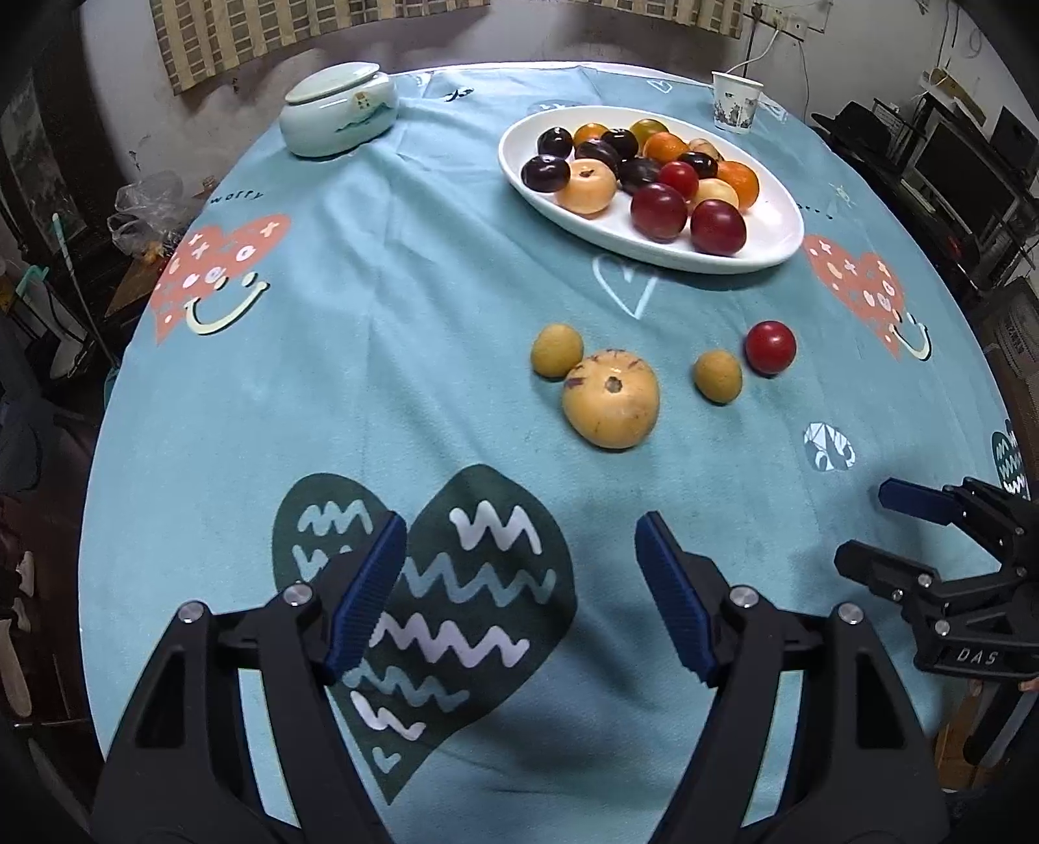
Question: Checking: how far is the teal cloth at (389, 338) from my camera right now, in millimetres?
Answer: 208 mm

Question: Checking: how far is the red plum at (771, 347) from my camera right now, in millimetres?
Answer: 190 mm

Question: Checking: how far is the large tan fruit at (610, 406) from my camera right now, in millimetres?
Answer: 165 mm

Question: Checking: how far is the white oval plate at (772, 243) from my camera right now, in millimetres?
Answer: 243 mm

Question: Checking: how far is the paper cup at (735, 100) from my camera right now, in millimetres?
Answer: 334 mm

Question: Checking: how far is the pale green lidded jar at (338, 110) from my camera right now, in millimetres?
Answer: 275 mm

